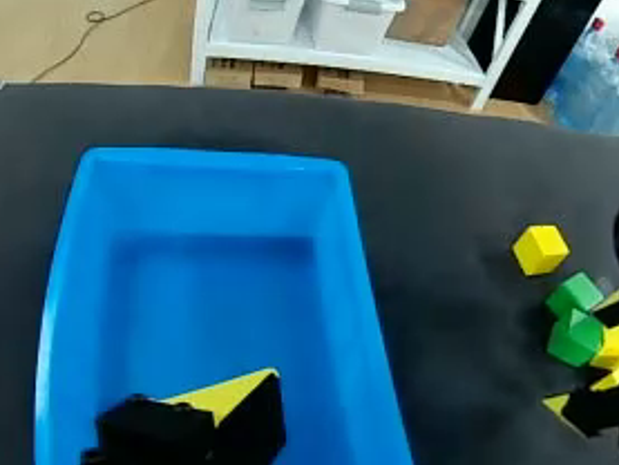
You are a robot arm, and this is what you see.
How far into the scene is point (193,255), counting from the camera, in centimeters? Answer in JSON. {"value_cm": 31.9}
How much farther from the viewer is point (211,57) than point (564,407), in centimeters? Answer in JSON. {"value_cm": 135.2}
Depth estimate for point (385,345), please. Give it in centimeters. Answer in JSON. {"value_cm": 30.5}
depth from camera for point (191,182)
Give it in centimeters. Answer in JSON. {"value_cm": 29.0}
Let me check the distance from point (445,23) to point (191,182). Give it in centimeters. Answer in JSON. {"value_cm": 167.0}
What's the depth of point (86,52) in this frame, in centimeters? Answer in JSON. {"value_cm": 155.7}
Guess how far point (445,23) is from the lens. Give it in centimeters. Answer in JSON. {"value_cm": 164.8}
